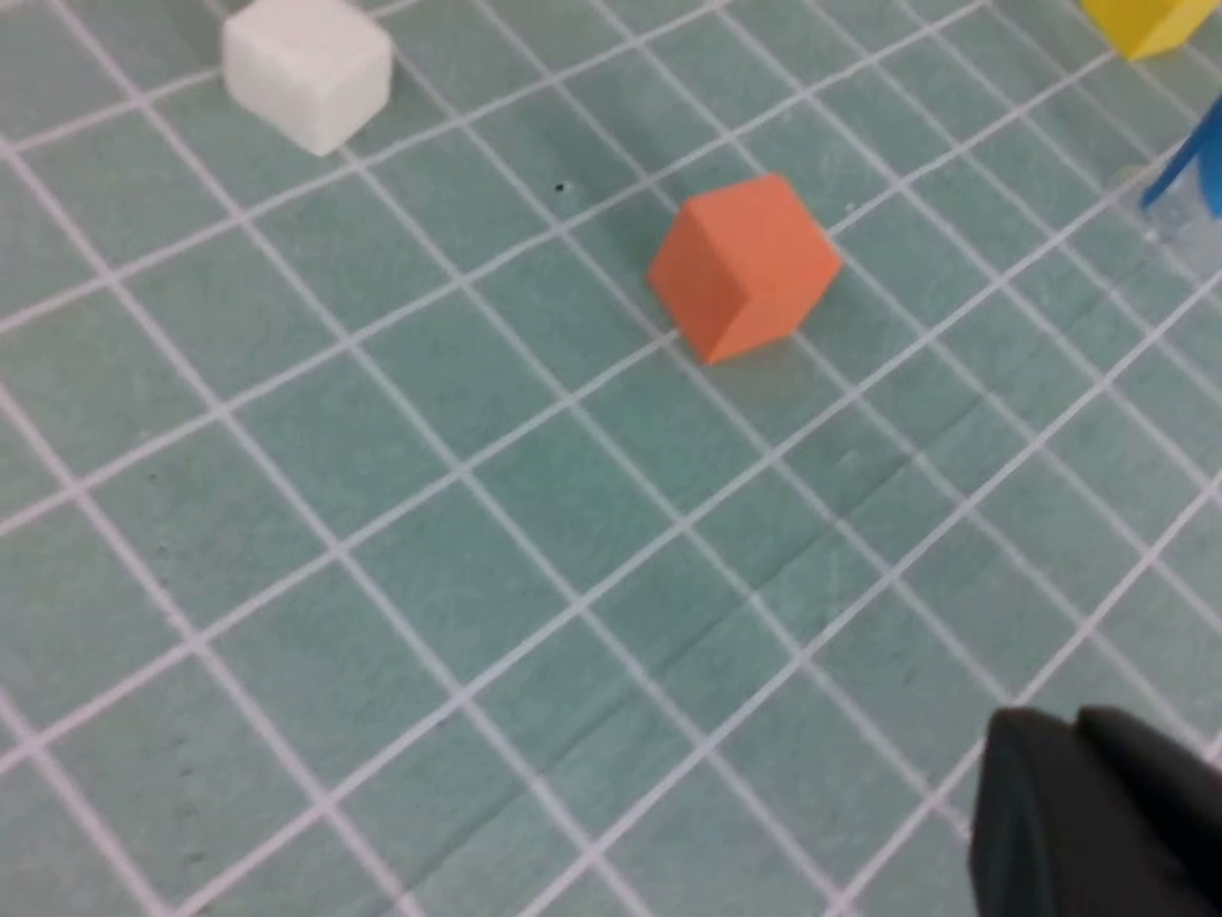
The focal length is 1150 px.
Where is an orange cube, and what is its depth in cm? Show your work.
Position in the image: (745, 264)
Opposite edges: (668, 310), (814, 219)
Span in the image = sqrt((814 - 668)^2 + (310 - 219)^2) = 172 px
Physical span ≈ 5.0 cm
Distance = focal length * physical span / span in the image = 1150 * 5.0 / 172 = 33.4 cm
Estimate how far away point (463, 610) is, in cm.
29.4
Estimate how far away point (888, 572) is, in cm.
33.5
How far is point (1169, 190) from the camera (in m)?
0.43
